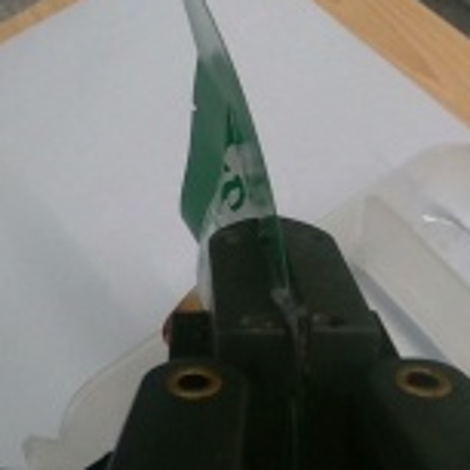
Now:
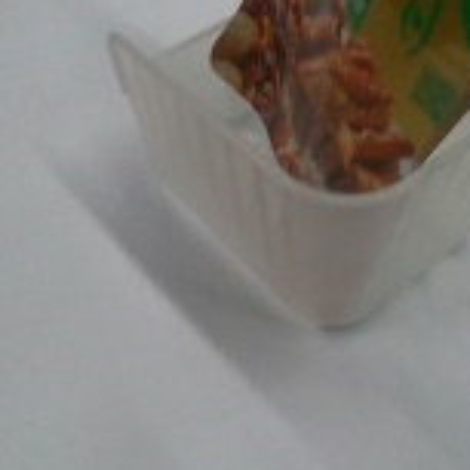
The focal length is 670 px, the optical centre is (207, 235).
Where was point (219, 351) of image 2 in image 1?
out of view
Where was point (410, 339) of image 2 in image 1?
out of view
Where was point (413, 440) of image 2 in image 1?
out of view
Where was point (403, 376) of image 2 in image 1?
out of view
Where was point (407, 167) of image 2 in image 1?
out of view
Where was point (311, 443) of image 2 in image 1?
out of view
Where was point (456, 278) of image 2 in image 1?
out of view
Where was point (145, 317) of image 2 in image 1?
out of view
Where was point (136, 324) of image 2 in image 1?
out of view
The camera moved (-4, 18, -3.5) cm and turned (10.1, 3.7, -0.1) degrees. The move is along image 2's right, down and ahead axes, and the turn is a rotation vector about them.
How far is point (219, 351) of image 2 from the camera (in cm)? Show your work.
Match in image 1: out of view, so can't triangulate
Depth by eye ≈ 26.2 cm
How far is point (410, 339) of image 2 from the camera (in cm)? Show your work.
Match in image 1: out of view, so can't triangulate
Depth by eye ≈ 25.9 cm
